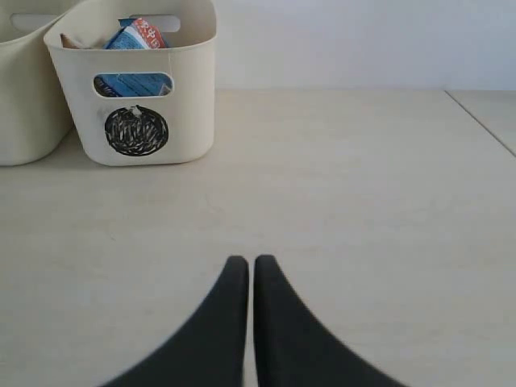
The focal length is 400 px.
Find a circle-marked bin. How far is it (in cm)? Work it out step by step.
Position in the image: (171, 125)
Edge pixels: (61, 83), (214, 83)
Span in the image = 214 − 61 = 153 px
Real span ≈ 15.6 cm
Depth = focal length × real span ÷ span in the image = 400 × 15.6 ÷ 153 = 40.8 cm
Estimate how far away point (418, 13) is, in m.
0.592
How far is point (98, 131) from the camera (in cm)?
43.7
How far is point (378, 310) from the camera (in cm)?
31.5
